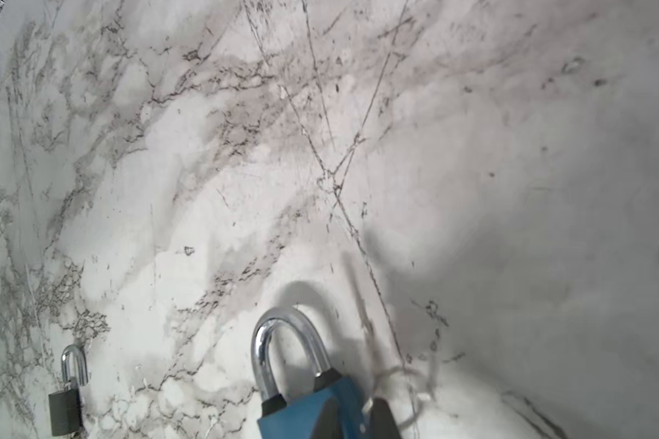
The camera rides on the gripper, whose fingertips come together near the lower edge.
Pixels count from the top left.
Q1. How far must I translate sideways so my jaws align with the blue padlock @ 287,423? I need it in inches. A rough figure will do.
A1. Maybe 1 in to the left.

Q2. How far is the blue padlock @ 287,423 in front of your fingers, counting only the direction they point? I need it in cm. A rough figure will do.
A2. The blue padlock @ 287,423: 2 cm.

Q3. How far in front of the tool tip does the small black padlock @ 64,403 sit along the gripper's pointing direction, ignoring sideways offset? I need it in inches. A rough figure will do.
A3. Around 5 in to go.

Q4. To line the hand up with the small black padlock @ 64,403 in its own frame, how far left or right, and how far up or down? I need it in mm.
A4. Move 213 mm to the left and 153 mm down.

